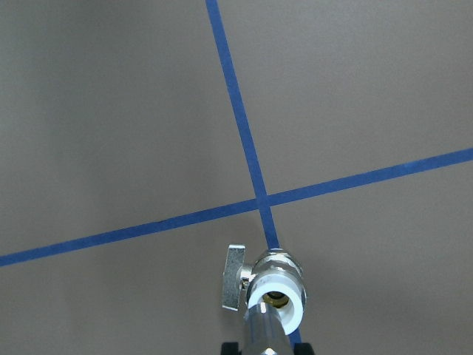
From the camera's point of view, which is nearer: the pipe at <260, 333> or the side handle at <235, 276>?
The pipe is the nearer one.
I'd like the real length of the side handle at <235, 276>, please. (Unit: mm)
Maybe 49 millimeters.
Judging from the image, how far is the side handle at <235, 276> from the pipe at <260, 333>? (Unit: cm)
That's roughly 10.4 centimeters.
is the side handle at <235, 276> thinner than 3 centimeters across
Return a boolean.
true
